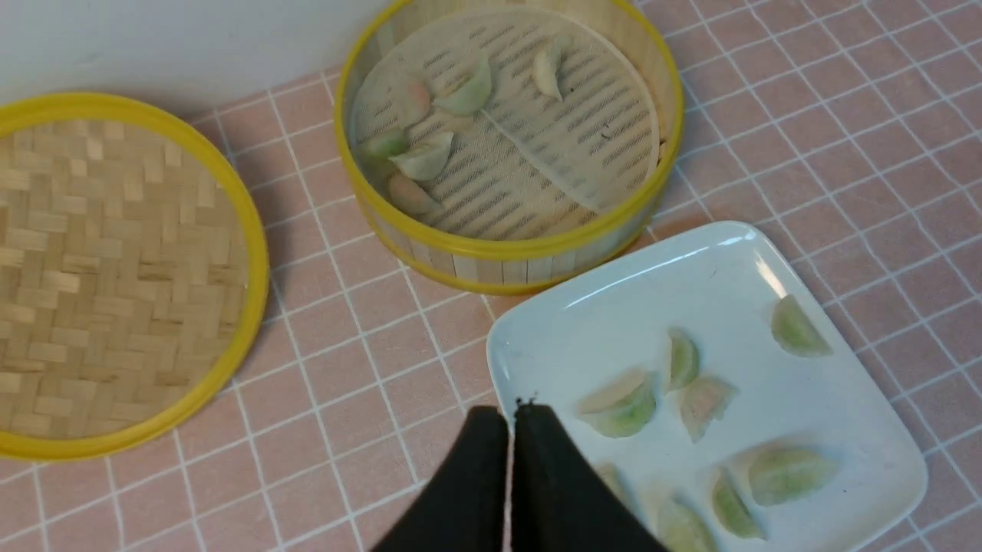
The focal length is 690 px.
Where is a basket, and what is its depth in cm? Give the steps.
Position in the image: (486, 261)
Endpoints: (339, 147), (678, 147)
Size in pixels = 678 - 339 = 339 px
Actual size ~ 24.3 cm
Distance = focal length * actual size / size in pixels = 690 * 24.3 / 339 = 49.5 cm
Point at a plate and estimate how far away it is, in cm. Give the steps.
Position in the image: (703, 282)
Endpoints: (623, 473), (833, 325)
Size in pixels = sqrt((833 - 623)**2 + (473 - 325)**2) = 257 px
Actual size ~ 18.4 cm
Distance = focal length * actual size / size in pixels = 690 * 18.4 / 257 = 49.4 cm
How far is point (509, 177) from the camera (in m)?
0.540
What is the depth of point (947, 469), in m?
0.467
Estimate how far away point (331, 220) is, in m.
0.556
